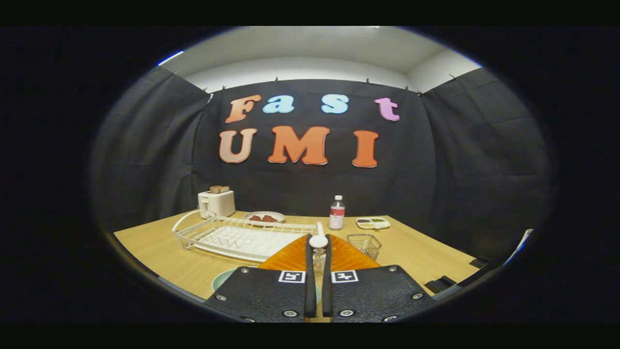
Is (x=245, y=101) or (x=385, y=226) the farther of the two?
(x=245, y=101)

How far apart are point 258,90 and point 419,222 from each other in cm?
151.1

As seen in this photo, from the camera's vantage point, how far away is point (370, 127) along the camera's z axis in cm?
87.3

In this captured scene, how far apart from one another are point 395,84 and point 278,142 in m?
1.056

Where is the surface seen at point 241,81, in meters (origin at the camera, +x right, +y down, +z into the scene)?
(-0.552, -0.891, 0.900)

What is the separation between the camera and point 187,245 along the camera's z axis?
0.338m

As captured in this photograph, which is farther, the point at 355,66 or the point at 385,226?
the point at 355,66

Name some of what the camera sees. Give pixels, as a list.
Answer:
- pale green round plate (222, 279)
- clear plastic bottle (337, 212)
- small wire mesh basket (364, 244)
- white wire dish rack (238, 235)
- light wooden table (155, 249)
- white spoon (317, 240)

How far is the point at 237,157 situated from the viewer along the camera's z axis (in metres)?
0.894

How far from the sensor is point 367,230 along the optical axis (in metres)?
0.658

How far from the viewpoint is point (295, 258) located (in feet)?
0.297

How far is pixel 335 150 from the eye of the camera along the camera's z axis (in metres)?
0.880

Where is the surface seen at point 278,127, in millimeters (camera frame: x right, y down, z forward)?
(-207, -367, 884)

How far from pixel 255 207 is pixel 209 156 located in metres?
0.508

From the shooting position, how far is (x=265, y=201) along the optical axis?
2.932ft

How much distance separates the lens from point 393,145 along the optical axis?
2.864 feet

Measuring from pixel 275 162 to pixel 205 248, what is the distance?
656 millimetres
